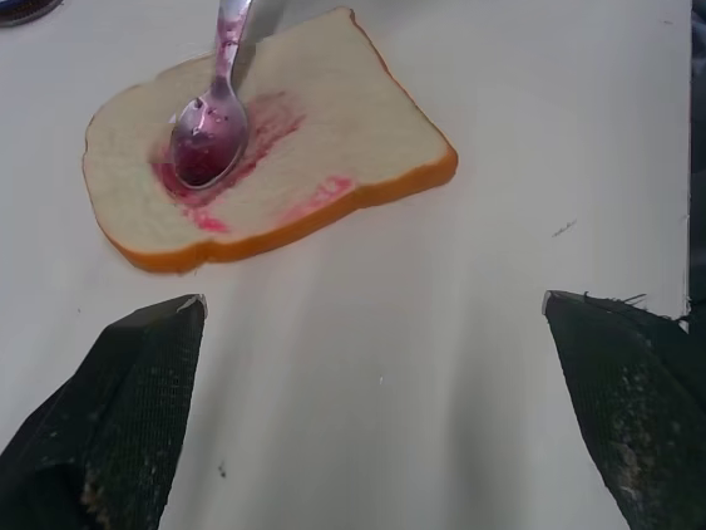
Need the closer of the spot at (x=690, y=461) and the spot at (x=275, y=327) to the camera.
Answer: the spot at (x=690, y=461)
what's the real distance the spot at (x=300, y=394) to the spot at (x=690, y=461)
Answer: approx. 11.2 cm
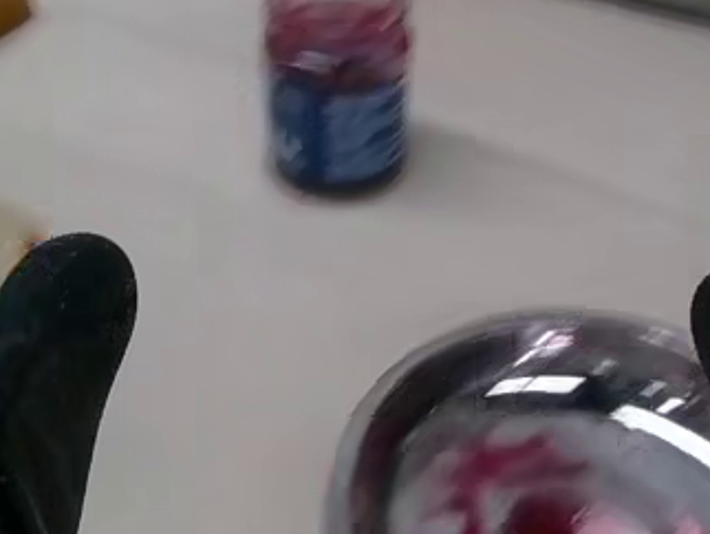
Need the closer of the spot at (x=261, y=137) and the spot at (x=386, y=451) to the camera.
Answer: the spot at (x=386, y=451)
what's the real distance the spot at (x=382, y=157) to the spot at (x=649, y=475)
Answer: approx. 15.5 cm
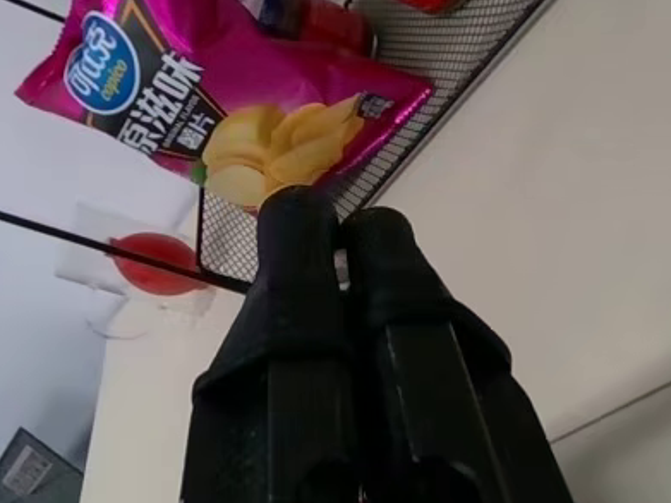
Need the closer of the spot at (x=668, y=16) and the spot at (x=469, y=208) to the camera.
Answer: the spot at (x=668, y=16)
what's the real distance the spot at (x=294, y=139) to the spot at (x=628, y=351)
Answer: approx. 19.1 cm
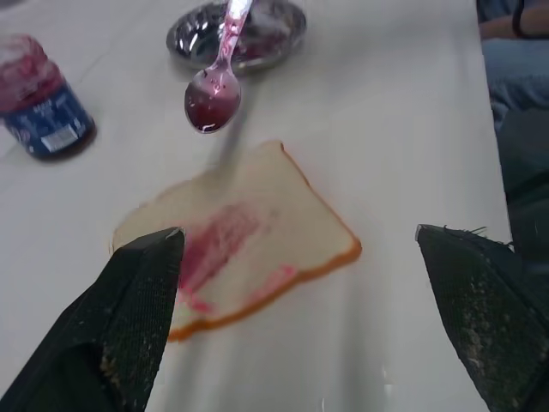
Need the closer of the spot at (x=81, y=142) and the spot at (x=225, y=390) to the camera.
Answer: the spot at (x=225, y=390)
what's the real distance the spot at (x=81, y=142) to the spot at (x=258, y=114)
Answer: approx. 14.8 cm
